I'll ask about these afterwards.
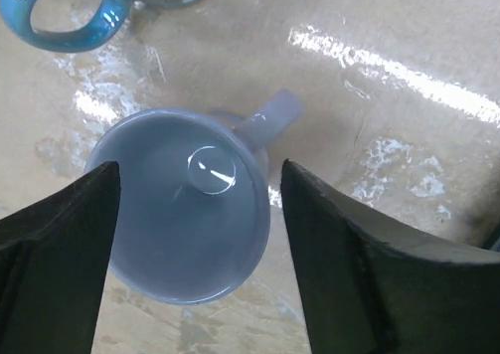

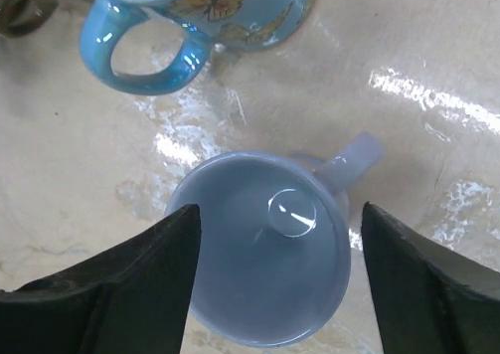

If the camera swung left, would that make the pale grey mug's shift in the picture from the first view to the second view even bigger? yes
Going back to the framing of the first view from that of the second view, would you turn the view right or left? right
